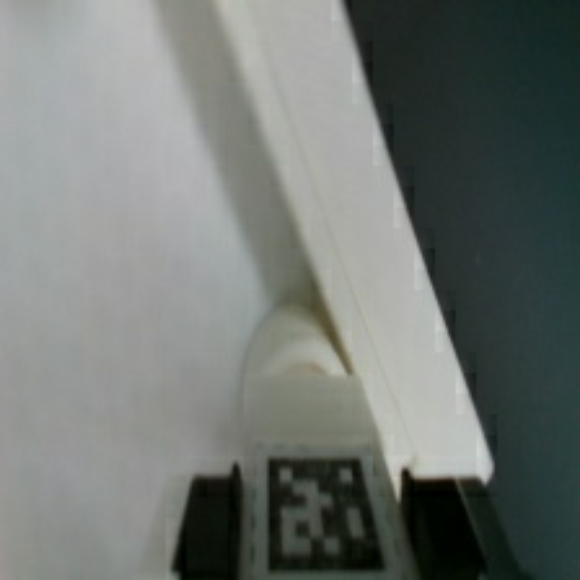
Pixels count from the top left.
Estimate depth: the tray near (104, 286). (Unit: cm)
Approximately 13.0 centimeters

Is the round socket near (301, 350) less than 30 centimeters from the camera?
Yes

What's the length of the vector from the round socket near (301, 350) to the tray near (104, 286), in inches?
Approximately 2.5 inches

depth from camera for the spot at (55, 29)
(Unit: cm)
Approximately 12.0 centimeters

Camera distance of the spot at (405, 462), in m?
Approximately 0.129 meters

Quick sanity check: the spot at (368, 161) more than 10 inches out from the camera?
No

